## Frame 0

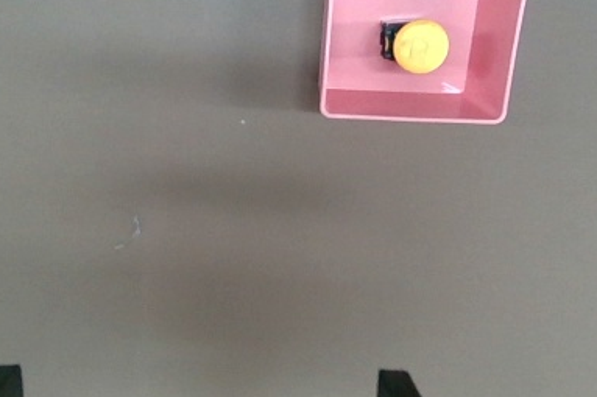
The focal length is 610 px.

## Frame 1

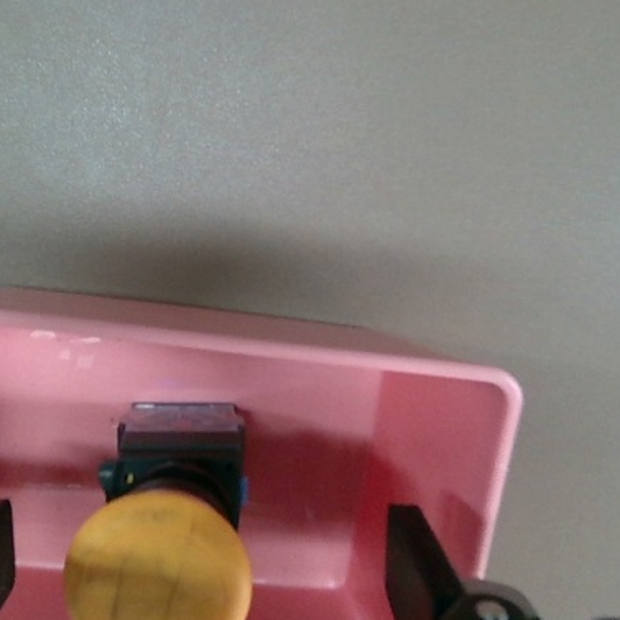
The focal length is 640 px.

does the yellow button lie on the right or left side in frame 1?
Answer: Left
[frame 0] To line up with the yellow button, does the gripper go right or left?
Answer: Right
